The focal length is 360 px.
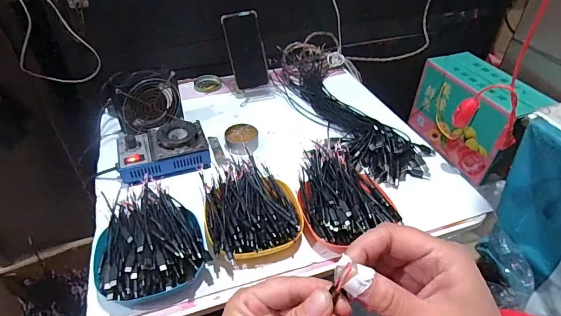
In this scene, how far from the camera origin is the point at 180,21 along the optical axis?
2.769 ft

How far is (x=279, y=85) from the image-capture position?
85.3 centimetres

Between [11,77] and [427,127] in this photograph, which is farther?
[427,127]

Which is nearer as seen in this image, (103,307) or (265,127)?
(103,307)

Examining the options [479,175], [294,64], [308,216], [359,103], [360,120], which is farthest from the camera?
[479,175]

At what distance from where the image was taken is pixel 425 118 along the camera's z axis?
1135 millimetres

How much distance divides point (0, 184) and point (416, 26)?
1125 millimetres

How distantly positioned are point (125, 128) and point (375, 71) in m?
0.784

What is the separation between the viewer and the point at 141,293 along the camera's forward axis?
43.5 centimetres

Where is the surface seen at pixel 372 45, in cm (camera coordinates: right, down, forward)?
(24.4, -29.7, 96.2)

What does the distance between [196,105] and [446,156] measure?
752 mm

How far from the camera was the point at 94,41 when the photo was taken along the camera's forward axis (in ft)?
2.470

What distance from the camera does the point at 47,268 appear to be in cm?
82.0

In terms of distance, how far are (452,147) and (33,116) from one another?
1.100 metres

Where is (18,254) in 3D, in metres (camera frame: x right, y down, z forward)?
(-0.770, 0.283, 1.070)

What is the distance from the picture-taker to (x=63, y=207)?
100.2 centimetres

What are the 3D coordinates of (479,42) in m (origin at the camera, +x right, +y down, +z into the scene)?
(0.595, -0.345, 1.088)

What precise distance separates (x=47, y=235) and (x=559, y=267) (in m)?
1.270

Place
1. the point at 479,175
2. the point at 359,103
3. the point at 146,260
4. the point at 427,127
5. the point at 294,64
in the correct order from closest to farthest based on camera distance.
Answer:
the point at 146,260, the point at 359,103, the point at 294,64, the point at 479,175, the point at 427,127

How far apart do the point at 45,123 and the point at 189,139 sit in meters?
0.465

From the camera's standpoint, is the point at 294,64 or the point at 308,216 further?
the point at 294,64

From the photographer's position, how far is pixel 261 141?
0.710 metres

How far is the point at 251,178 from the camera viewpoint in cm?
55.8
